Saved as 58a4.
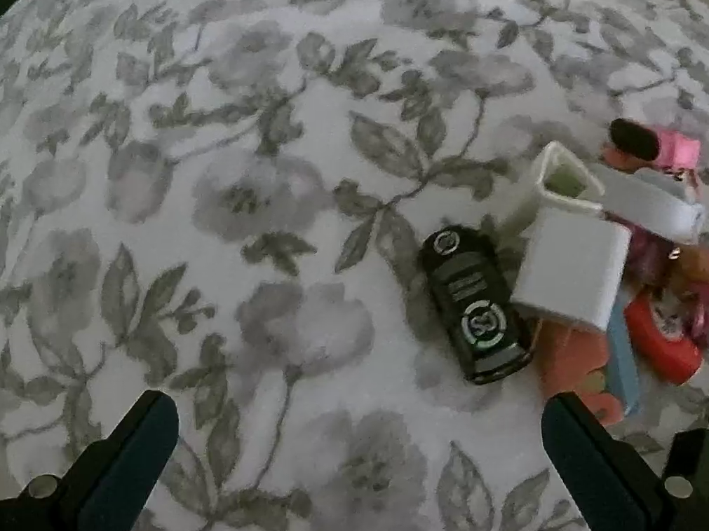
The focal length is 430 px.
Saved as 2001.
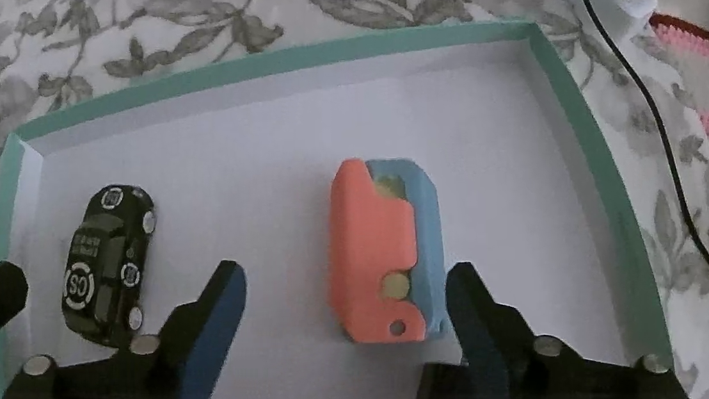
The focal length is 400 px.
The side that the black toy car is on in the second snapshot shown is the left.
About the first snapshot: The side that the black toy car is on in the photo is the right.
